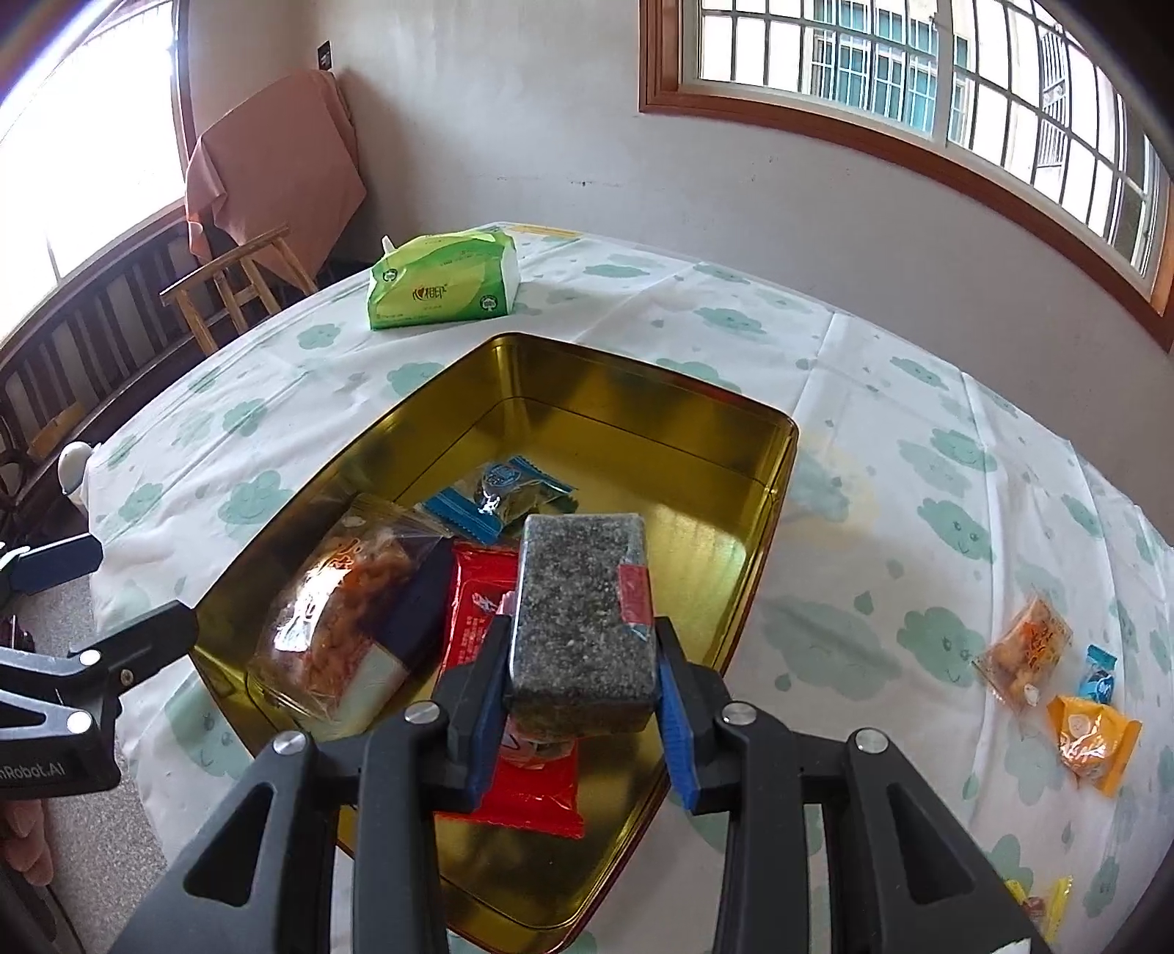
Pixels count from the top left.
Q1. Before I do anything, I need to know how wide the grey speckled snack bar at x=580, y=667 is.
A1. Around 3.3cm

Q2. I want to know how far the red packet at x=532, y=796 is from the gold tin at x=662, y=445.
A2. Around 19.2cm

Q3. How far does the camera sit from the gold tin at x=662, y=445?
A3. Around 25.3cm

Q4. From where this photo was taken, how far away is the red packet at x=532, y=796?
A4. Around 12.7cm

